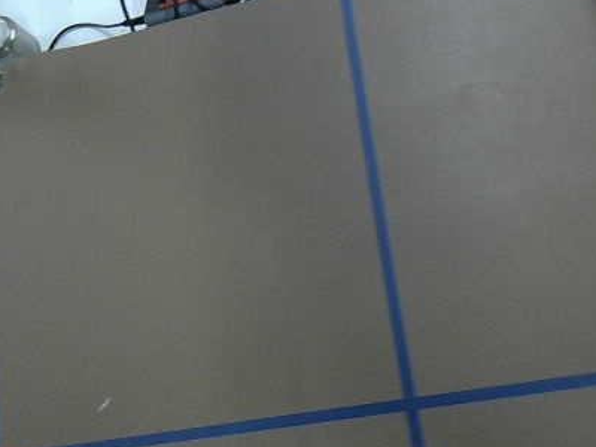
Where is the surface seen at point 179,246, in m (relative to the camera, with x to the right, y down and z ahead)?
(-0.109, 0.021, 0.638)

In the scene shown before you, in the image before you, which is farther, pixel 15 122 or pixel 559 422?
pixel 15 122

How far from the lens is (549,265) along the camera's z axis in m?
0.548

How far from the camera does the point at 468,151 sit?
0.586 meters

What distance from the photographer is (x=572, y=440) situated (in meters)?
0.515

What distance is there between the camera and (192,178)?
2.132 feet

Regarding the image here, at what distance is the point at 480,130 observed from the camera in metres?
0.588

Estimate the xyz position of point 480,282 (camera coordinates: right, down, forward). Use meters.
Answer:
(0.149, 0.048, 0.560)

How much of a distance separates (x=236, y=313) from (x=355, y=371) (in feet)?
0.387

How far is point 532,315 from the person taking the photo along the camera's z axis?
21.39 inches

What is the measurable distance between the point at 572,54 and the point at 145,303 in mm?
433

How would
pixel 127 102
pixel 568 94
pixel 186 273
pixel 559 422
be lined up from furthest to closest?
pixel 127 102 → pixel 186 273 → pixel 568 94 → pixel 559 422

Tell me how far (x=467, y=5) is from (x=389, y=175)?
6.61 inches

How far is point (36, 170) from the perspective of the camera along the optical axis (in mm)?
698

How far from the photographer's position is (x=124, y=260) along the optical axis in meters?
0.650

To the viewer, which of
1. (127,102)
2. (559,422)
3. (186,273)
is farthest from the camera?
(127,102)

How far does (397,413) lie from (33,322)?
35.5cm

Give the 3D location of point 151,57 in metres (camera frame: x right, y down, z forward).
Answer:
(-0.145, -0.165, 0.692)

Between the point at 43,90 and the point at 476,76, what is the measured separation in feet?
1.416

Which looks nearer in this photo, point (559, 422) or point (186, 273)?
point (559, 422)

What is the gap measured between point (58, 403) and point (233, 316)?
18.5cm

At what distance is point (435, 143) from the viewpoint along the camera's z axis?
596 millimetres

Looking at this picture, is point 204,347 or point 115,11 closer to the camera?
point 204,347
